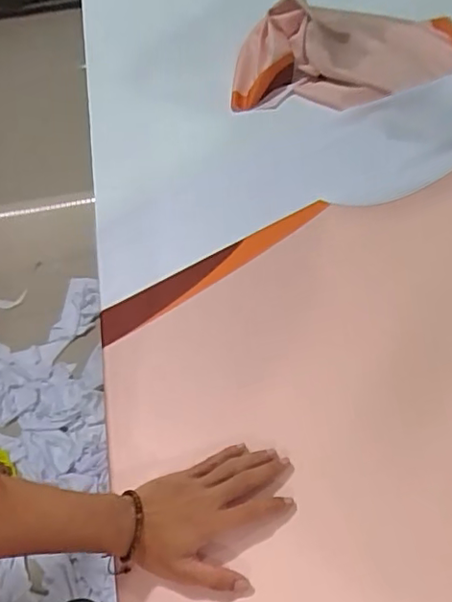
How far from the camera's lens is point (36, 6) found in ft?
8.036

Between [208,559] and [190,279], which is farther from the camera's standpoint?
[190,279]

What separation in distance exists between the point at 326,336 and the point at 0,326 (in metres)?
1.399

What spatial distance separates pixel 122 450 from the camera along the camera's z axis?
0.583 meters

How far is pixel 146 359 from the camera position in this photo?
2.140 ft

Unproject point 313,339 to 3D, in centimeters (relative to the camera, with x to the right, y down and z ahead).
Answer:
(10.4, 4.6, 65.1)

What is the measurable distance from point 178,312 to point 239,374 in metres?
0.105

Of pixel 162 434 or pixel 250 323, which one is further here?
pixel 250 323

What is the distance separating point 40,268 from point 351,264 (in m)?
1.330

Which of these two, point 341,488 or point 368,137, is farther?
point 368,137

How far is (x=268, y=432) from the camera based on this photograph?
24.02 inches

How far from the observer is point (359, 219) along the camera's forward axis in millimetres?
687

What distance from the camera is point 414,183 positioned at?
77.6 cm

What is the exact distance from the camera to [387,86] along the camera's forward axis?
0.833 meters

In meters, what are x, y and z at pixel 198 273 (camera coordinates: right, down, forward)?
(-0.033, -0.032, 0.692)

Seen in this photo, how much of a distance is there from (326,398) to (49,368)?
1.107m

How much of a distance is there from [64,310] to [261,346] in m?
1.133

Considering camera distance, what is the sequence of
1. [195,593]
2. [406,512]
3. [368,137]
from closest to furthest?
[195,593]
[406,512]
[368,137]

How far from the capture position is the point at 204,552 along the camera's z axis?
512 mm

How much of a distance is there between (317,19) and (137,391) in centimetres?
56.5

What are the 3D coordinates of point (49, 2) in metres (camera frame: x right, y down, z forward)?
(-0.697, -1.179, 2.406)

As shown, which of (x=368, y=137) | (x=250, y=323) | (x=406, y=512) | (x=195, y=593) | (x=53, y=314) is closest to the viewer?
(x=195, y=593)

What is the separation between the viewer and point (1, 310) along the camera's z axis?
5.800 ft
